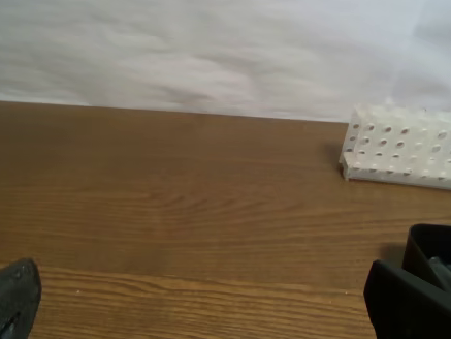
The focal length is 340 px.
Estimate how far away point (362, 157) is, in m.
0.456
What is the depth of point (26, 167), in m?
0.457
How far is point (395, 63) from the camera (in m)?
0.567
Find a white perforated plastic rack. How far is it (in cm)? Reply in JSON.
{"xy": [438, 150], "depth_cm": 43.8}
